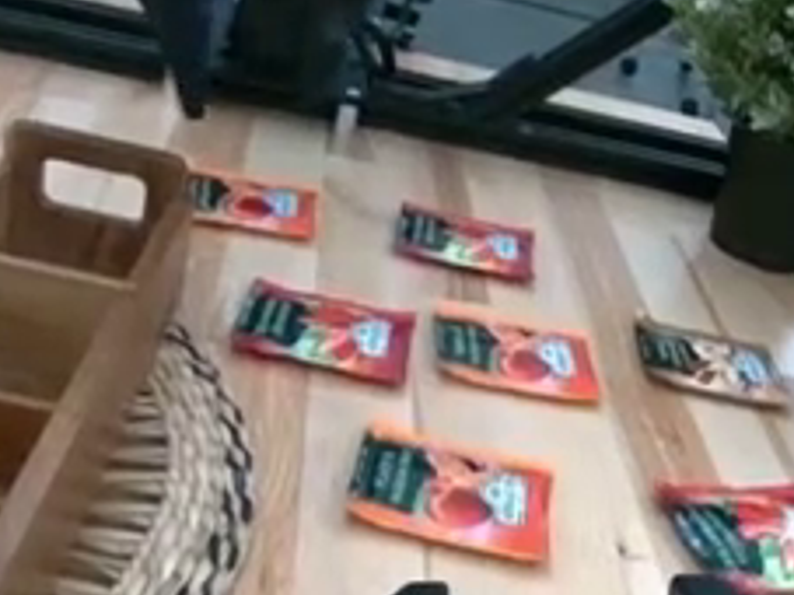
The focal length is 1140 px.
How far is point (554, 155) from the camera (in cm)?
74.5
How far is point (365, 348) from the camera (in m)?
0.491
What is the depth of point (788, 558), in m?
0.442
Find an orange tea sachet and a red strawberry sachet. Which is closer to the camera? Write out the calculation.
Orange tea sachet: at (445, 495), depth ≈ 42.1 cm
Red strawberry sachet: at (344, 337), depth ≈ 49.5 cm
Comparison: 42.1 < 49.5
Answer: orange tea sachet
